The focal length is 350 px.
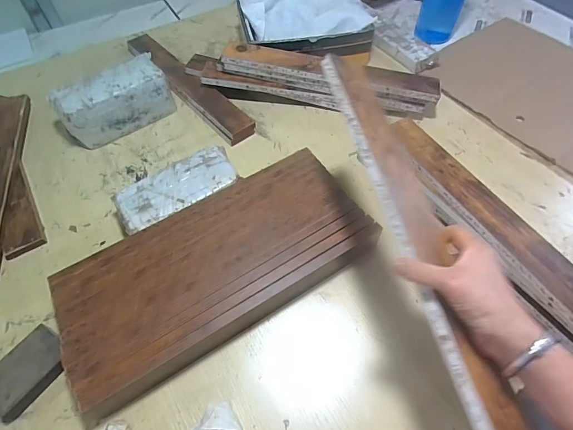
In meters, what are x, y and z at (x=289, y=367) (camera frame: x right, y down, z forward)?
(0.004, 0.214, 0.491)

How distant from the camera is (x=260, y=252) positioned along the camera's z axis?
1.729 feet

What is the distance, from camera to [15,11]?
0.977 metres

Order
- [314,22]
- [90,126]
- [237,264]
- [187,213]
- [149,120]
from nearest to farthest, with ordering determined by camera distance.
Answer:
[237,264]
[187,213]
[90,126]
[149,120]
[314,22]

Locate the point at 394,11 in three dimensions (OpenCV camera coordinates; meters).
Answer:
(0.338, -0.639, 1.097)

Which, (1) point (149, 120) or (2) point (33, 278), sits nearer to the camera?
(2) point (33, 278)

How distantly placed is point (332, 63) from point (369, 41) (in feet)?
1.559

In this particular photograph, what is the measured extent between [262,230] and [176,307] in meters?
0.168

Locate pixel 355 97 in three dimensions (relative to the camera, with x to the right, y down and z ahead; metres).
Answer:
(0.086, -0.146, 0.436)

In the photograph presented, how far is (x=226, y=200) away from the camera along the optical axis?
57.7cm

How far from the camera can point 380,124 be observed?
0.433 m

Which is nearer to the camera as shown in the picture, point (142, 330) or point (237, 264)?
point (142, 330)

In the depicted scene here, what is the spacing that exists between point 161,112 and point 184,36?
1.168 ft

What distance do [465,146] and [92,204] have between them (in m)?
0.751

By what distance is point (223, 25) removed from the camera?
3.319ft

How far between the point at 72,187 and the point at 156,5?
72.9 cm

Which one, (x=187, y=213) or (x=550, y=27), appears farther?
(x=550, y=27)

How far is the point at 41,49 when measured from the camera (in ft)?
3.123

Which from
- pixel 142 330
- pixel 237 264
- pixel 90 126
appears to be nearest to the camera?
pixel 142 330

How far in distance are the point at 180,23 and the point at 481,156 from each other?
35.18 inches

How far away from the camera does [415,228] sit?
365mm

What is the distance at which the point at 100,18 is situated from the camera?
41.98 inches

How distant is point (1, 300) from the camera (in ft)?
1.766
